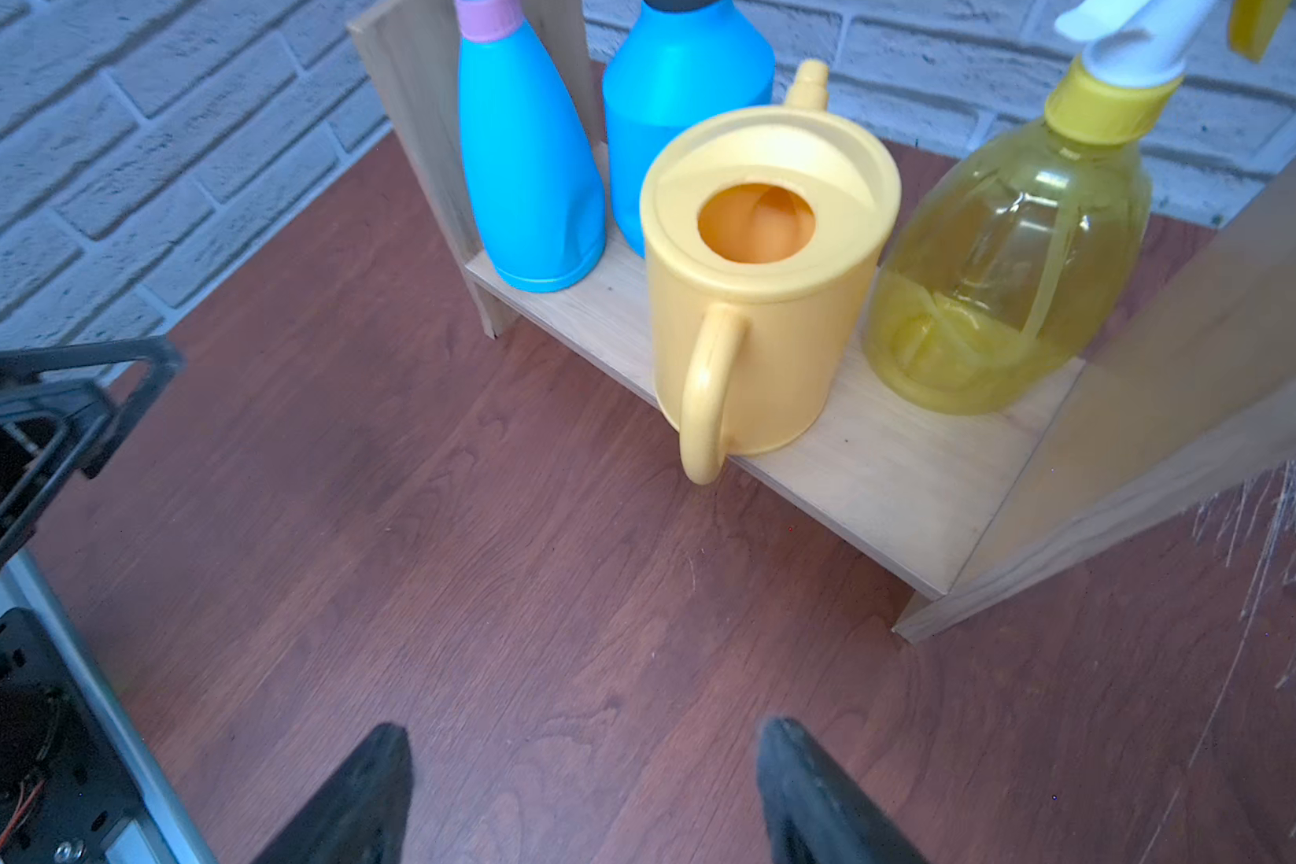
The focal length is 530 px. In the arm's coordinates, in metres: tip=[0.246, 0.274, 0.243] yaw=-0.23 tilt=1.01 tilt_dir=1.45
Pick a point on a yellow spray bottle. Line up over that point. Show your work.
Yellow spray bottle: pixel (1012, 255)
Spot straight below the gripper: (663, 778)
Gap right in the picture: about 0.152 m
Gap up in the picture: about 0.160 m
Picture right, in the arm's axes = (cos(yaw), sin(yaw)) = (cos(-0.23), sin(-0.23)) = (0.974, -0.228)
Picture up, in the arm's axes = (-sin(yaw), cos(yaw)) = (0.228, 0.974)
Move = gap right * picture right + gap up * picture up = 0.152 * (0.974, -0.228) + 0.160 * (0.228, 0.974) = (0.185, 0.121) m
Goal = tip + move = (0.246, 0.274) + (0.185, 0.121) = (0.431, 0.395) m
Distance to move = sqrt(0.185^2 + 0.121^2) = 0.221 m
Already lined up (within 0.02 m)? 0.221 >= 0.02, so no
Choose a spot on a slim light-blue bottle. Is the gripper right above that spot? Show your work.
Slim light-blue bottle: pixel (524, 143)
Spot straight below the gripper: (663, 778)
Gap right in the picture: about -0.048 m
Gap up in the picture: about 0.270 m
Picture right, in the arm's axes = (cos(yaw), sin(yaw)) = (cos(-0.23), sin(-0.23)) = (0.974, -0.228)
Picture up, in the arm's axes = (-sin(yaw), cos(yaw)) = (0.228, 0.974)
Move = gap right * picture right + gap up * picture up = -0.048 * (0.974, -0.228) + 0.270 * (0.228, 0.974) = (0.015, 0.274) m
Goal = tip + move = (0.246, 0.274) + (0.015, 0.274) = (0.261, 0.548) m
Distance to move = sqrt(0.015^2 + 0.274^2) = 0.274 m
Lined up (within 0.02 m)? 0.274 >= 0.02, so no
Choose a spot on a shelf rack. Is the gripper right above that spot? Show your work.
Shelf rack: pixel (1132, 432)
Spot straight below the gripper: (663, 778)
Gap right in the picture: about 0.155 m
Gap up in the picture: about 0.083 m
Picture right, in the arm's axes = (cos(yaw), sin(yaw)) = (cos(-0.23), sin(-0.23)) = (0.974, -0.228)
Picture up, in the arm's axes = (-sin(yaw), cos(yaw)) = (0.228, 0.974)
Move = gap right * picture right + gap up * picture up = 0.155 * (0.974, -0.228) + 0.083 * (0.228, 0.974) = (0.170, 0.046) m
Goal = tip + move = (0.246, 0.274) + (0.170, 0.046) = (0.416, 0.320) m
Distance to move = sqrt(0.170^2 + 0.046^2) = 0.176 m
Lined up (within 0.02 m)? 0.176 >= 0.02, so no
